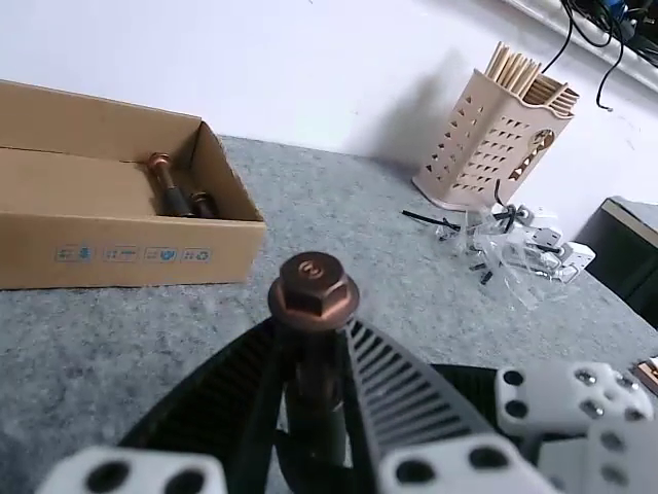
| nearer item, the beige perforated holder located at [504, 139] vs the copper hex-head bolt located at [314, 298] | the copper hex-head bolt |
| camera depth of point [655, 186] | 120 centimeters |
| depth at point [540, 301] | 50 centimeters |
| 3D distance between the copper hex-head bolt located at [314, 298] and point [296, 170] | 42 centimeters |
